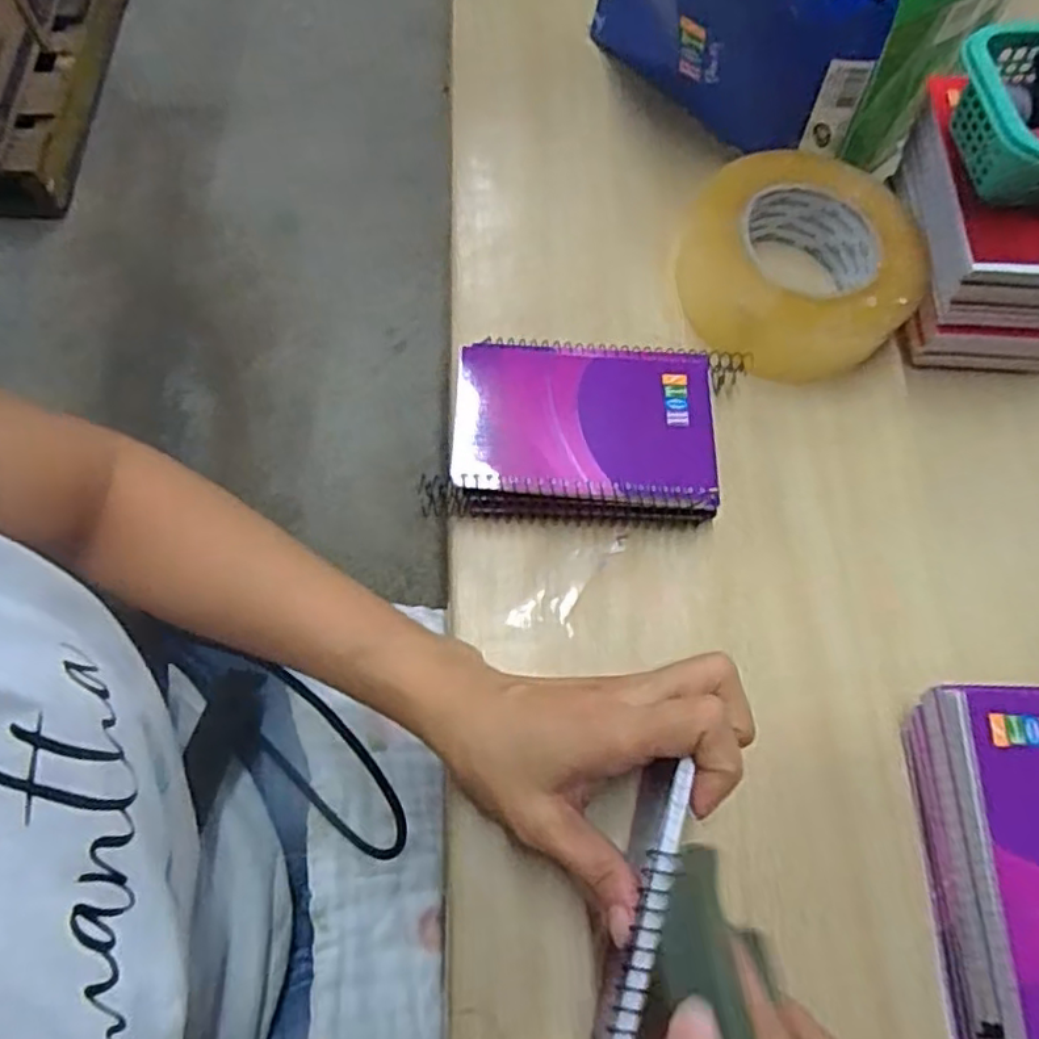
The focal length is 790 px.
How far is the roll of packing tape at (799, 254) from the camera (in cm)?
46.7
